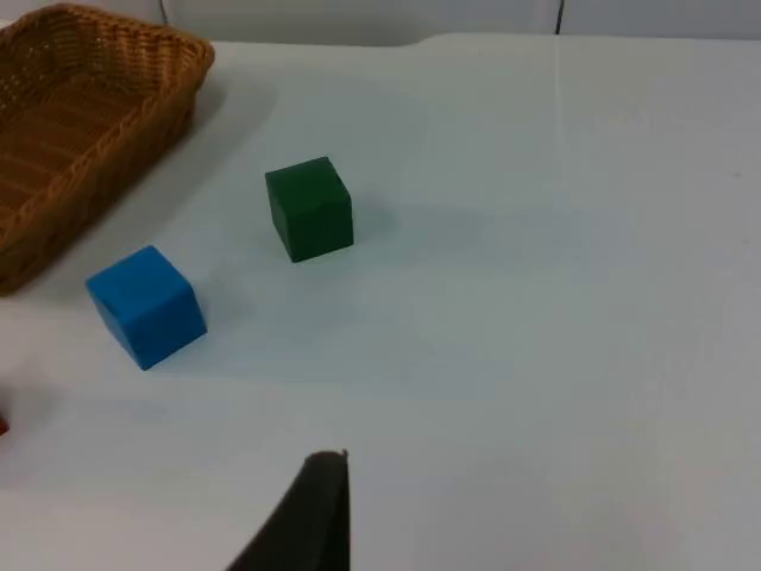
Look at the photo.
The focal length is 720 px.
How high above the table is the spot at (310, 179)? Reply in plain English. It's 4.9 centimetres up.
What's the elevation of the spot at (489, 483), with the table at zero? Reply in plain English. Its height is 0.0 centimetres.
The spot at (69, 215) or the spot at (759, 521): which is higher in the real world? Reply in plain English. It's the spot at (69, 215).
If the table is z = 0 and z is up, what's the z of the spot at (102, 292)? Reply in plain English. It's 4.9 centimetres up.
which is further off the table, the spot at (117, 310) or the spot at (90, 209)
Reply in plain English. The spot at (117, 310) is higher.
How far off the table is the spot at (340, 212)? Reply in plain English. Its height is 3.7 centimetres.
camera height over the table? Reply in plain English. The camera is at 38.4 centimetres.
